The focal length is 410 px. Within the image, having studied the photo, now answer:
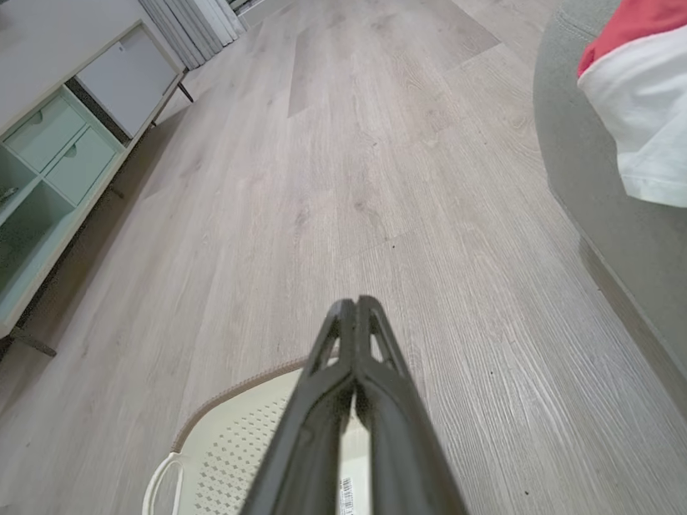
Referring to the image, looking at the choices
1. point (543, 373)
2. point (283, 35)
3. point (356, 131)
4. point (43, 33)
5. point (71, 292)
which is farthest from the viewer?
point (283, 35)

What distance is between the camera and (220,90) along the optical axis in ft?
8.288

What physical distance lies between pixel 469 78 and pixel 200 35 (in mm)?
3147

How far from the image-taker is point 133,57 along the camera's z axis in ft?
7.074

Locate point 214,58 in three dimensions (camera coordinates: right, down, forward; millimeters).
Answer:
(-1071, -1656, 3437)

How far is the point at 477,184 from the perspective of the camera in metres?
0.825

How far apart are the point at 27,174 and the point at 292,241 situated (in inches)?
40.29

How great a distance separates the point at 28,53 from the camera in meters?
1.979

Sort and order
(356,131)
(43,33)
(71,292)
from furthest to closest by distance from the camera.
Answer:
1. (43,33)
2. (71,292)
3. (356,131)

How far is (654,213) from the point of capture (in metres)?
0.281

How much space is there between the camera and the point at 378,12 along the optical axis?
2.018 metres

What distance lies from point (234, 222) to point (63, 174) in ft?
2.457

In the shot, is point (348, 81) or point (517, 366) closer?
point (517, 366)

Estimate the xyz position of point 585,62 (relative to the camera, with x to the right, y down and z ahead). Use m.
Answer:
(0.180, -0.145, 0.299)

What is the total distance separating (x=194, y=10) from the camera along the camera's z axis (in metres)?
3.349

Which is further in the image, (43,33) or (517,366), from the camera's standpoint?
(43,33)

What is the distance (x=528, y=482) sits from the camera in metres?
0.462

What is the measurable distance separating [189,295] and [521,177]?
844mm

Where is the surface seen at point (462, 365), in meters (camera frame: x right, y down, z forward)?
(0.169, 0.152, 0.591)

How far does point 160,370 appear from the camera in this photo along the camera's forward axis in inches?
37.39

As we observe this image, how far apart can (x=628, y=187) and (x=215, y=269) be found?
1009 millimetres

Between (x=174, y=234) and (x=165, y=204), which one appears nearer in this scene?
(x=174, y=234)

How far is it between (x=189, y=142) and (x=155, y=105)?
31.9 cm
